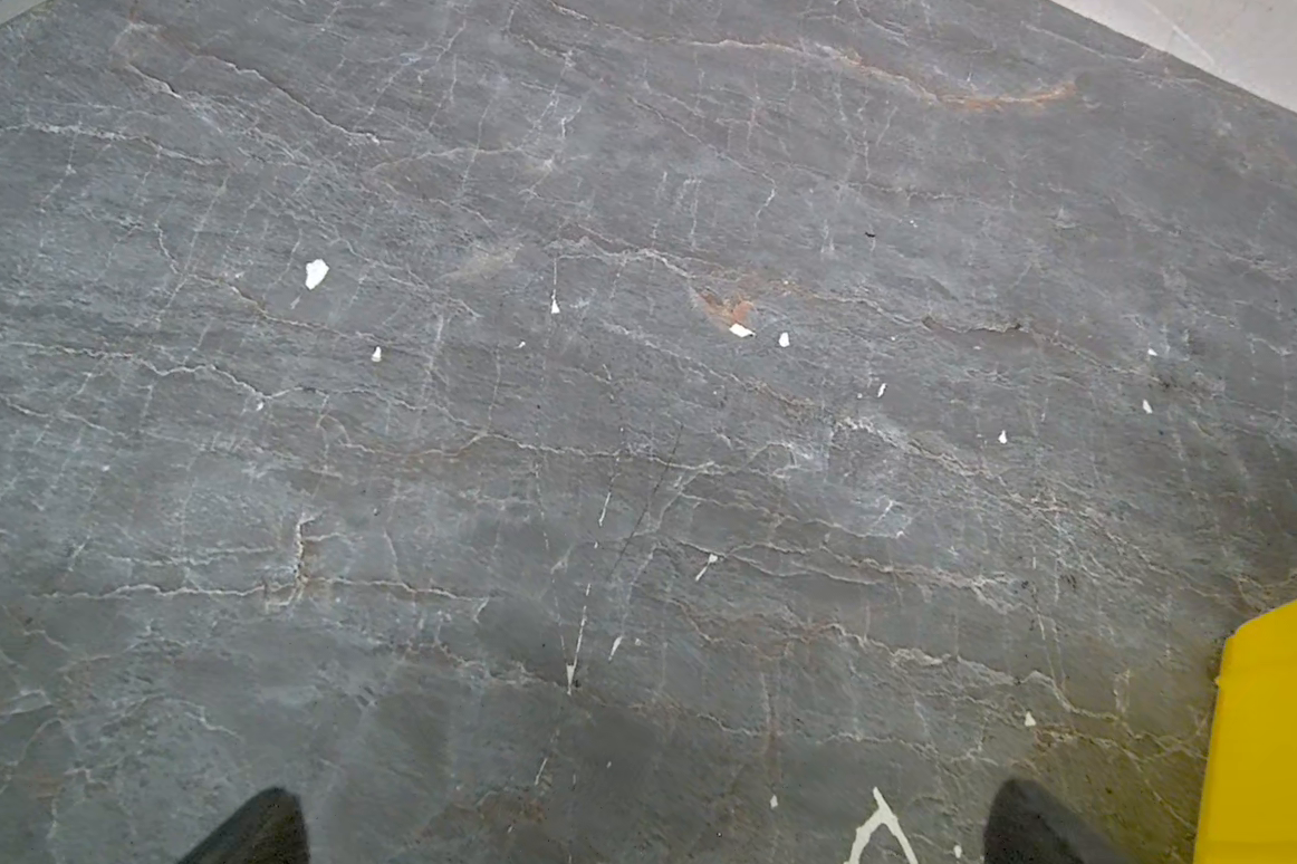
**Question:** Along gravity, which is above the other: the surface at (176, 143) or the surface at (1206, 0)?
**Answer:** surface at (1206, 0)

